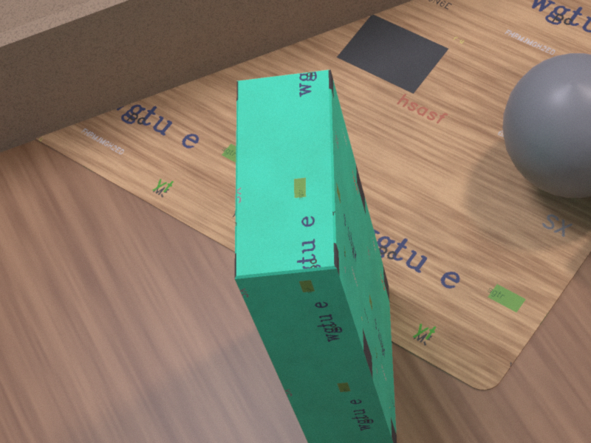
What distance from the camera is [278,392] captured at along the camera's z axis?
0.676 meters

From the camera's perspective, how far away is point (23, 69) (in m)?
0.733

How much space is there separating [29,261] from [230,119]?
125 millimetres

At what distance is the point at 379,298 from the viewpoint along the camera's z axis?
2.103ft

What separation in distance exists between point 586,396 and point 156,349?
20.1cm

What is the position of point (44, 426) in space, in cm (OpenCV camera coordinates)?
(-11.7, 9.6, 68.9)

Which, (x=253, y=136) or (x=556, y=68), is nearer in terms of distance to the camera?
(x=253, y=136)

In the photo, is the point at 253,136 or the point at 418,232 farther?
the point at 418,232

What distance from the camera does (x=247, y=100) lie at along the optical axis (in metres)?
0.550

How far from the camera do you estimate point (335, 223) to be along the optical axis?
1.695ft

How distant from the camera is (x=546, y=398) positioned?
650 millimetres

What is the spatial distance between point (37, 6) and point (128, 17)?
0.118m

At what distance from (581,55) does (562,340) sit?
0.423ft

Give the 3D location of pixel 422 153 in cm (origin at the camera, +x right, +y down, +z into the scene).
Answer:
(6.3, -3.4, 72.8)

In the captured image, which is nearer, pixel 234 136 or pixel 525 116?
pixel 525 116

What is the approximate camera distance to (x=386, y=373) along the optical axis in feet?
2.094

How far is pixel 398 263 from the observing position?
69.8cm
